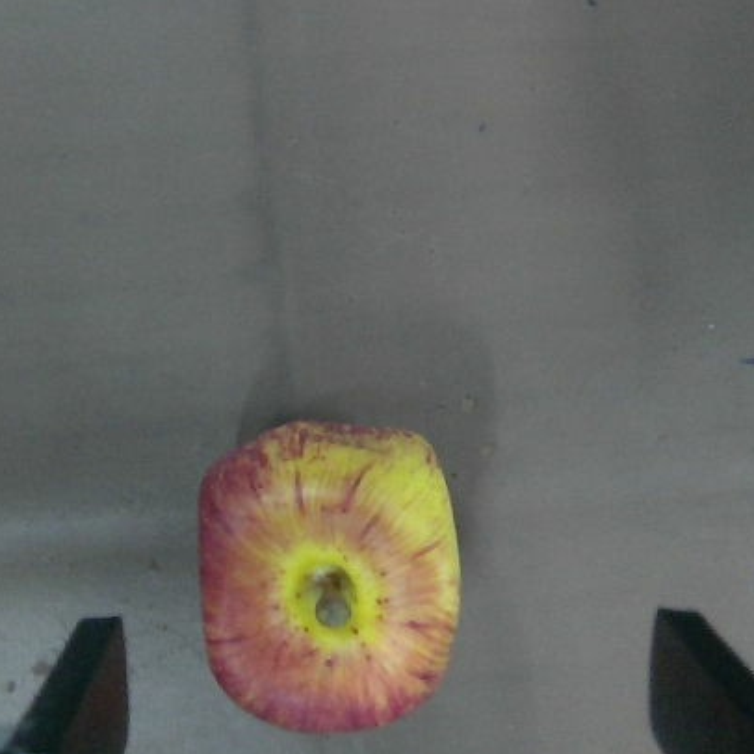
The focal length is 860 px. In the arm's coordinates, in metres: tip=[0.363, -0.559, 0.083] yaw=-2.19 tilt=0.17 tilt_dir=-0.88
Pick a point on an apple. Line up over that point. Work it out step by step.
Apple: pixel (329, 558)
Spot straight below the gripper: (374, 613)
Gap right in the picture ≈ -0.009 m
Gap up in the picture ≈ 0.011 m
Picture right, in the arm's axes = (cos(yaw), sin(yaw)) = (cos(-2.19), sin(-2.19)) = (-0.580, -0.814)
Picture up, in the arm's axes = (-sin(yaw), cos(yaw)) = (0.814, -0.580)
Move = gap right × picture right + gap up × picture up = -0.009 × (-0.580, -0.814) + 0.011 × (0.814, -0.580) = (0.014, 0.001) m
Target = tip + move = (0.363, -0.559) + (0.014, 0.001) = (0.377, -0.558) m
Distance to move = √(0.014² + 0.001²) = 0.014 m
Lined up to begin with (within 0.02 m)? 0.014 < 0.02, so yes
